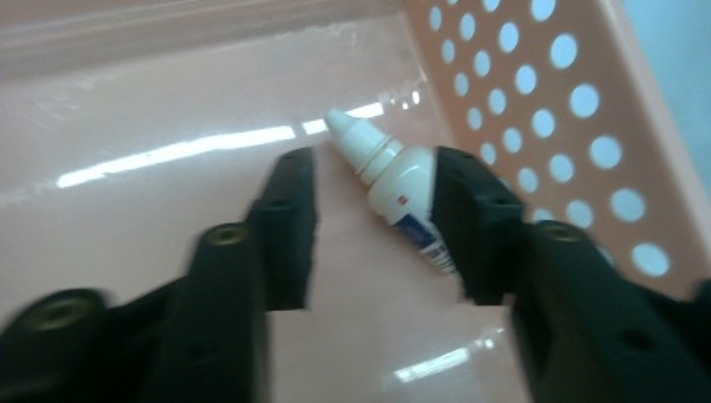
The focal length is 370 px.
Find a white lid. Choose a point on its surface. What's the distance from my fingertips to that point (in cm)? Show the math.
Where the fingertips would meet: pixel (371, 186), depth ≈ 10.8 cm
White lid: pixel (361, 140), depth ≈ 14.1 cm
Forward = object depth - fingertip depth = 14.1 - 10.8 = 3.3 cm
Right of the fingertips ≈ -0.3 cm
Down from the fingertips ≈ -1.9 cm
Distance = sqrt(forward^2 + right^2 + down^2) = sqrt(3.3^2 + (-0.3)^2 + (-1.9)^2) = 3.8 cm
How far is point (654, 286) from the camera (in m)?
0.095
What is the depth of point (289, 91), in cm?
15.5
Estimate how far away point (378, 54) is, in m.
0.163
